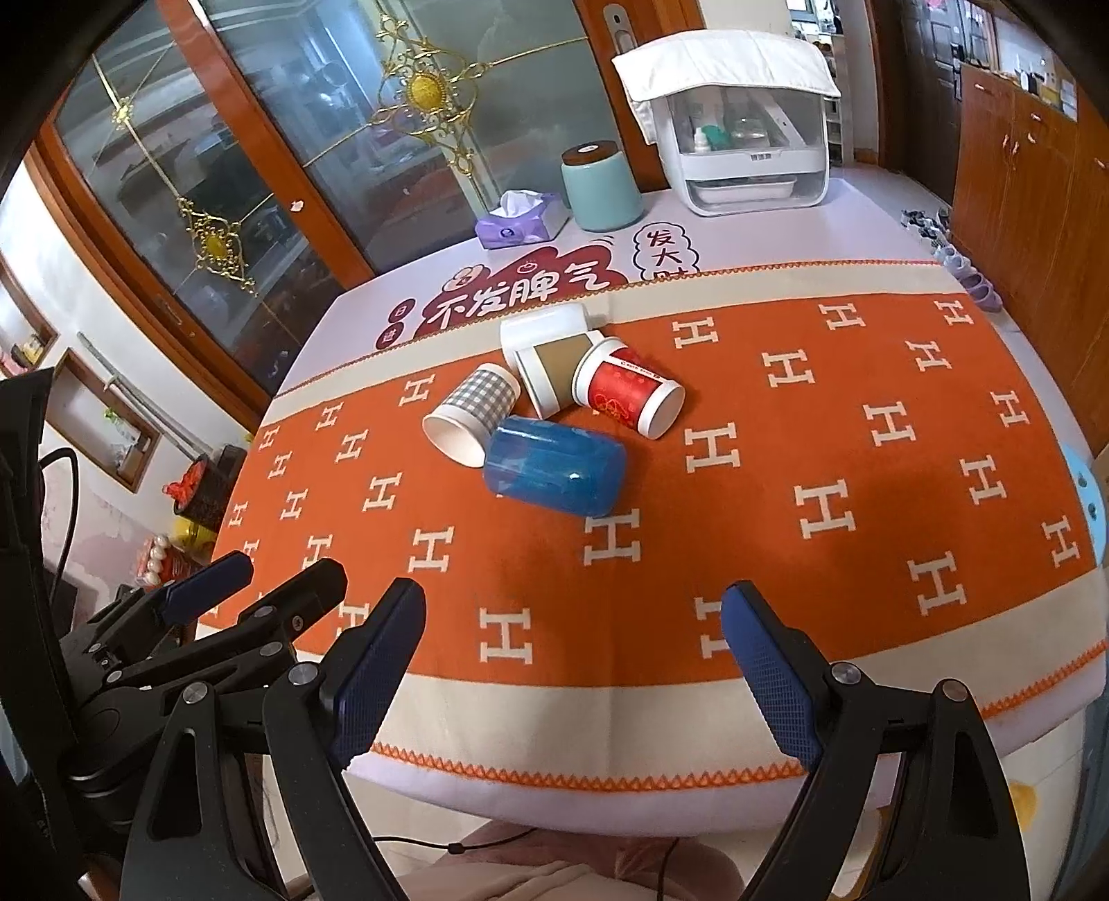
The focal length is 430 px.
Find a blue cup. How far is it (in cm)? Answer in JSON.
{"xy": [548, 464], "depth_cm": 33.4}
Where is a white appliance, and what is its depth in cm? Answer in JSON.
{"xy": [748, 145], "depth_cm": 44.2}
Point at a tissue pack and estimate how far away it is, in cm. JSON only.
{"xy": [529, 217], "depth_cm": 62.0}
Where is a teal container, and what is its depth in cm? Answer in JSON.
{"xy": [606, 202], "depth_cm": 56.5}
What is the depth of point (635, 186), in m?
0.569
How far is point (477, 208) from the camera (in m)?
0.759
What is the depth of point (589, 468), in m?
0.327
